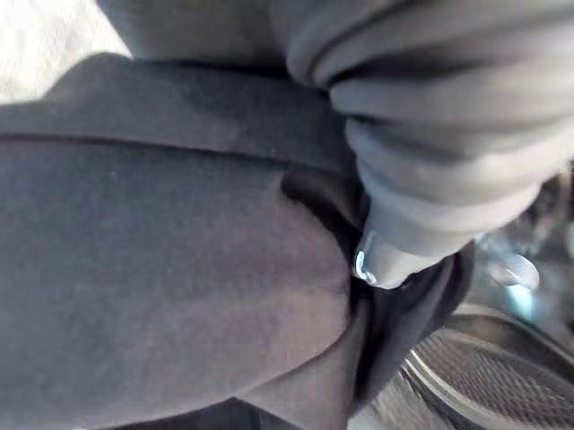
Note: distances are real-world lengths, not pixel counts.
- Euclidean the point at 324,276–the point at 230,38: 0.067 m
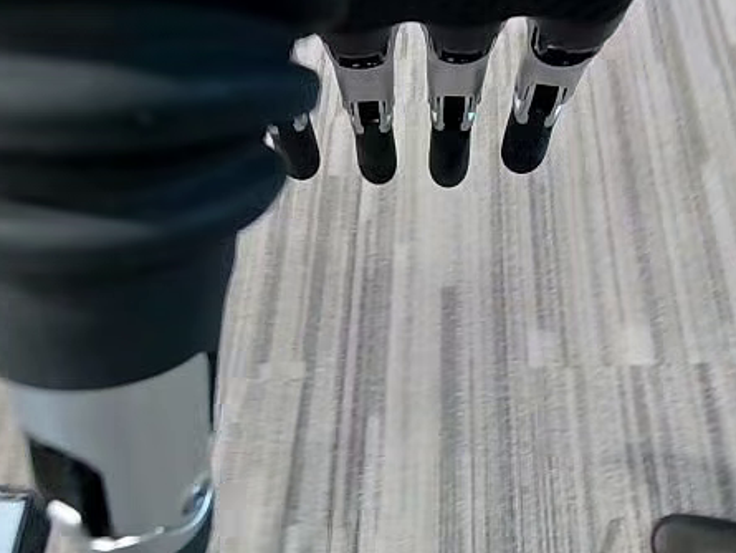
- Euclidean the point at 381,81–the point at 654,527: 0.575 m
